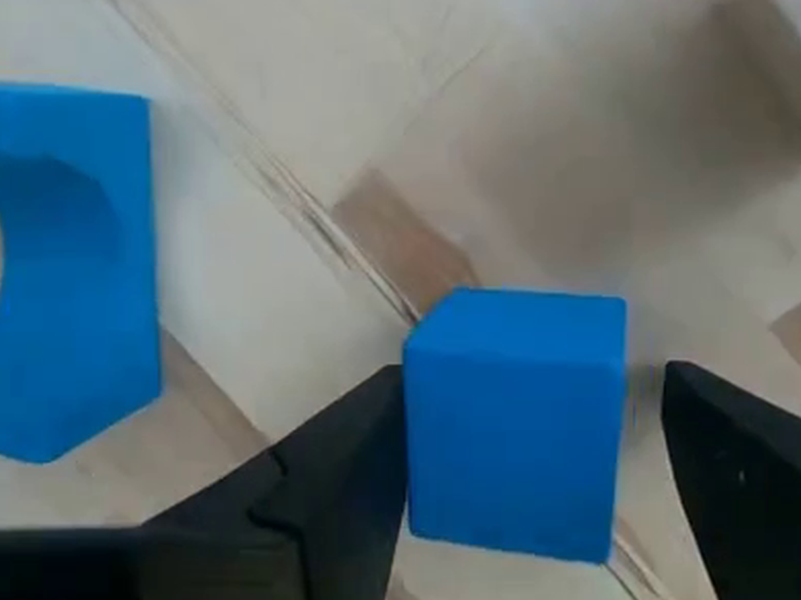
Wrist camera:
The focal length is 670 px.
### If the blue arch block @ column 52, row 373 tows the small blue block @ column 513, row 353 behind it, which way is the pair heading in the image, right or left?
left

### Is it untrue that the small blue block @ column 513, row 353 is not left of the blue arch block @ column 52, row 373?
no

